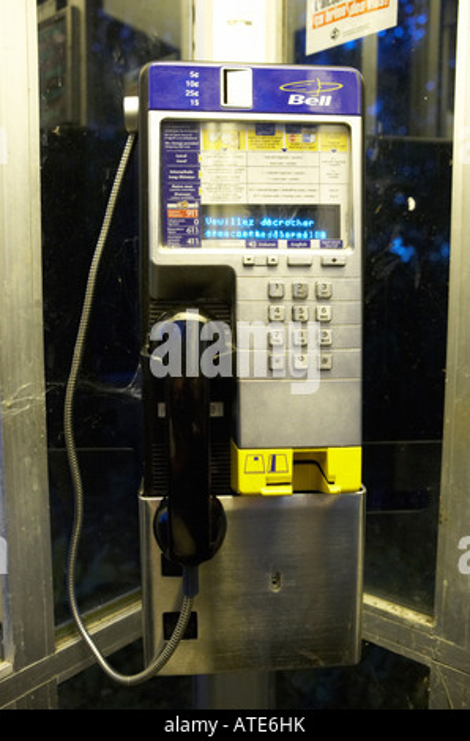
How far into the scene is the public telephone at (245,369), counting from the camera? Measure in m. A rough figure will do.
0.83 m.
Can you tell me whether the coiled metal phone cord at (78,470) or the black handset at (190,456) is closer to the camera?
The black handset.
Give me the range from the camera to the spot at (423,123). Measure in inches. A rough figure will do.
42 in.
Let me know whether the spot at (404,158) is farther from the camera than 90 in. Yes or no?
No.
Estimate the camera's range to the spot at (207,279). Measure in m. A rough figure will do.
0.82 m.
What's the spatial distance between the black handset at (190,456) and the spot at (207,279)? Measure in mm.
149 mm.
